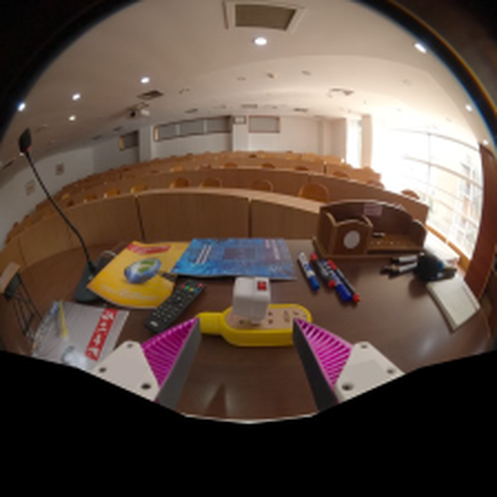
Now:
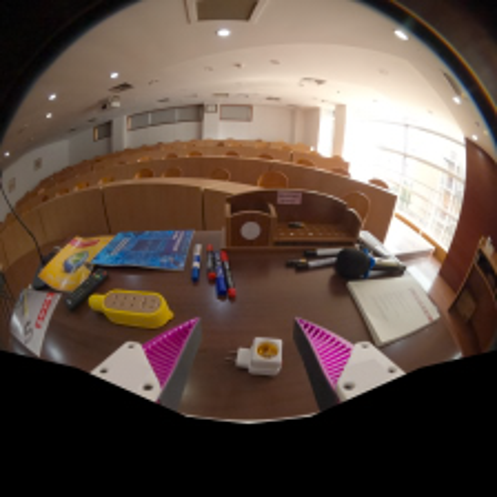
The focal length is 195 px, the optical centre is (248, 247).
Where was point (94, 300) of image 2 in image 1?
[207, 319]
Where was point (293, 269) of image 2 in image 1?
[387, 275]
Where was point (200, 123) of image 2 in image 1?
[230, 134]
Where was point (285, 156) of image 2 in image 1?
[318, 167]
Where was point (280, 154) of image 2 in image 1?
[314, 165]
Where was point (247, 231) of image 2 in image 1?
[349, 240]
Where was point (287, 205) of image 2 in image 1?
[371, 216]
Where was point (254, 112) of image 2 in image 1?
[281, 123]
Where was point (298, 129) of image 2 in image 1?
[326, 140]
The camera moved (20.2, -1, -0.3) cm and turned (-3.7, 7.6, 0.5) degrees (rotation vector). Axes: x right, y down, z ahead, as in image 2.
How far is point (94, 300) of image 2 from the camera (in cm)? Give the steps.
Match in image 1: (207, 319)
Lens distortion: too large to triangulate
Depth: about 27.3 cm
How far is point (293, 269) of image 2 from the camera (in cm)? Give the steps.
Match in image 1: (387, 275)
Lens distortion: too large to triangulate
Depth: about 45.9 cm
